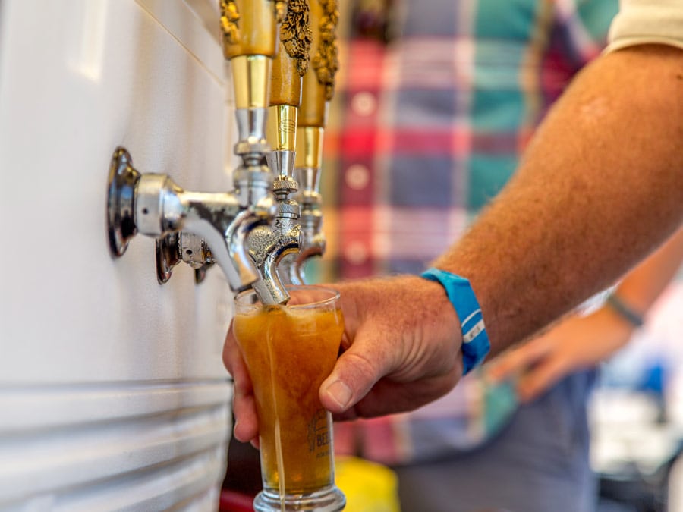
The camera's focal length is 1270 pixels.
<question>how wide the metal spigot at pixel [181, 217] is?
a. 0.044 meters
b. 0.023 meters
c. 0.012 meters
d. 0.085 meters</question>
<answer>a. 0.044 meters</answer>
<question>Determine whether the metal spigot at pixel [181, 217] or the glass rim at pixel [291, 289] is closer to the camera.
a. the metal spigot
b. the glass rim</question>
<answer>a. the metal spigot</answer>
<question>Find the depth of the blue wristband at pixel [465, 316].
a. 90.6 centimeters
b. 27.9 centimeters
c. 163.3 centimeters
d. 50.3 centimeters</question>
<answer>a. 90.6 centimeters</answer>
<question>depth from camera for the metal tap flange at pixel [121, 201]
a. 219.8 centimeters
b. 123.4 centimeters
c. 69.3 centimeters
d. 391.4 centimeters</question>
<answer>c. 69.3 centimeters</answer>
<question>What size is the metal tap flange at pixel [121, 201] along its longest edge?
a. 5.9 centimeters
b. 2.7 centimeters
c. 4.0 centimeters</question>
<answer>a. 5.9 centimeters</answer>
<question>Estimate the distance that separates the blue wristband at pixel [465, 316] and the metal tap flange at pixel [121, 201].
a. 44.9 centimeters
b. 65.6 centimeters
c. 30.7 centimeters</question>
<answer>c. 30.7 centimeters</answer>
